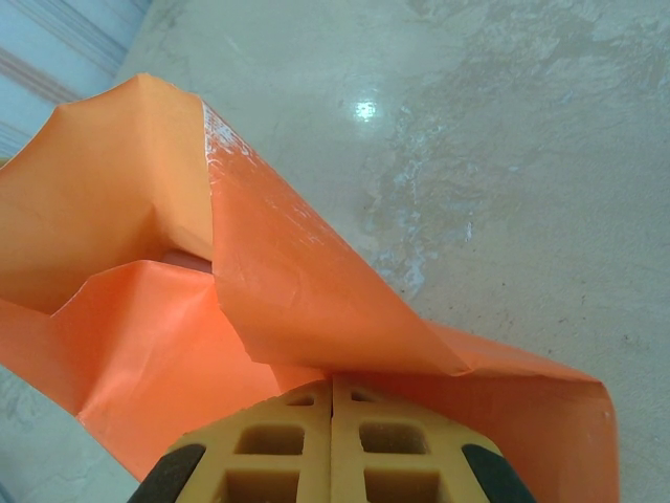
The z-distance from the camera to the surface at (86, 235) is 12.7 centimetres.
By my estimate, the surface at (453, 46) is 30.4 centimetres from the camera.
The vector from the surface at (397, 126) to the surface at (461, 189) has a length of 7.6 centimetres.
In this photo, of the surface at (20, 284) and the surface at (489, 257), the one closer to the camera is the surface at (20, 284).
The surface at (461, 189) appears at a camera distance of 26.4 centimetres.
The distance from the camera to the surface at (397, 126) is 30.7 centimetres.
